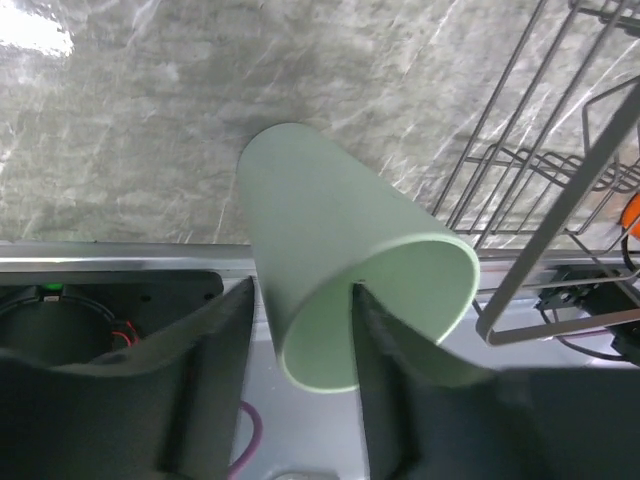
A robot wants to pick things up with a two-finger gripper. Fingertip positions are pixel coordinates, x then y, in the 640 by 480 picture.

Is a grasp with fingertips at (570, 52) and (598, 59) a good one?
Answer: Yes

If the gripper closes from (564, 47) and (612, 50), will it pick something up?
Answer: Yes

